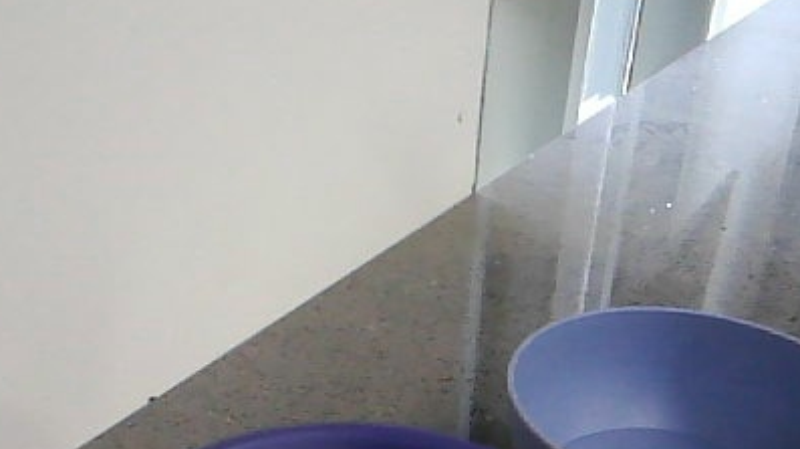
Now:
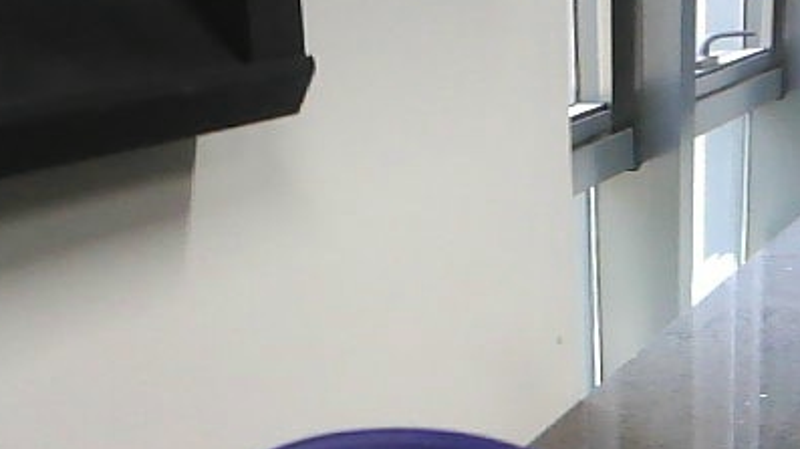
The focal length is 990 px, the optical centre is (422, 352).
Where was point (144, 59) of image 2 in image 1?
out of view
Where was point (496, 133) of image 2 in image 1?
out of view
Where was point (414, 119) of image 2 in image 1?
out of view
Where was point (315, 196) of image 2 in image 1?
out of view
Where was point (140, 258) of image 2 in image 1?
out of view
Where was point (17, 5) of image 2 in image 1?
out of view
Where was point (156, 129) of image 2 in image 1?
out of view
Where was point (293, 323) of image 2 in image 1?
out of view
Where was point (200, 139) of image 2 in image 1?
out of view
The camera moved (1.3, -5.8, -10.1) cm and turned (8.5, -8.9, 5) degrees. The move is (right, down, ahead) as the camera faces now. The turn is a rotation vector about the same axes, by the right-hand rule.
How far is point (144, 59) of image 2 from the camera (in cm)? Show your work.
Same point in image 1: out of view, so can't triangulate
Depth ~ 36.1 cm
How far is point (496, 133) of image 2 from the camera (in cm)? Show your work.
Same point in image 1: out of view, so can't triangulate
Depth ~ 64.2 cm
